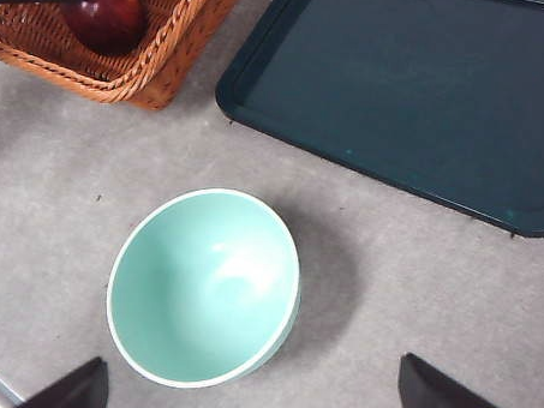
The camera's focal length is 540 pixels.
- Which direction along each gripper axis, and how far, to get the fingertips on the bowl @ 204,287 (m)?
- 0.033m to the left / 0.089m down / 0.228m forward
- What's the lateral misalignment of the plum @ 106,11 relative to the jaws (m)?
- 0.115m to the left
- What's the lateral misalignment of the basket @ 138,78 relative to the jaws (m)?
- 0.081m to the left
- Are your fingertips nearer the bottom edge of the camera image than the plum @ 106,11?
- yes
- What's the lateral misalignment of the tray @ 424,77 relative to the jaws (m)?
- 0.117m to the right
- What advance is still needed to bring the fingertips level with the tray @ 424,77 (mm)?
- 284mm
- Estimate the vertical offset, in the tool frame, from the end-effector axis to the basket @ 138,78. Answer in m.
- 0.042m up
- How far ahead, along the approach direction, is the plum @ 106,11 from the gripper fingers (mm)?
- 359mm
